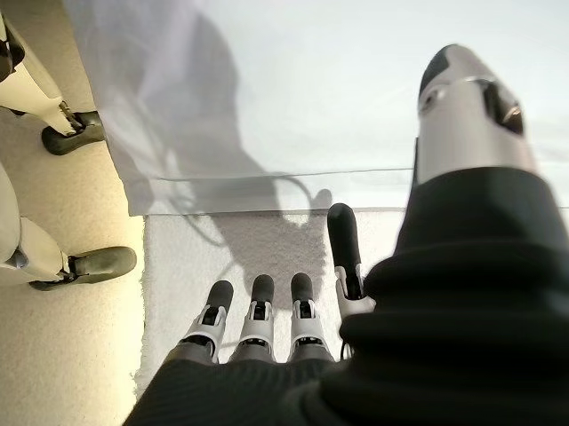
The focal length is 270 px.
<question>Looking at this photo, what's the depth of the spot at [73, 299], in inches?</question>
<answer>18.2 in</answer>
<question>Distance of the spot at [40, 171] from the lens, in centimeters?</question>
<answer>50.8 cm</answer>
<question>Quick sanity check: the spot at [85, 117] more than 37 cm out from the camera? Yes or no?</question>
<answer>yes</answer>
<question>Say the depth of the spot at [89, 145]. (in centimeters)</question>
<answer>53.5 cm</answer>
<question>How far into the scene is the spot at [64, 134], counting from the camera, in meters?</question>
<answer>0.527 m</answer>
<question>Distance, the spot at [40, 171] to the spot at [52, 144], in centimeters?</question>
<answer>5.7 cm</answer>
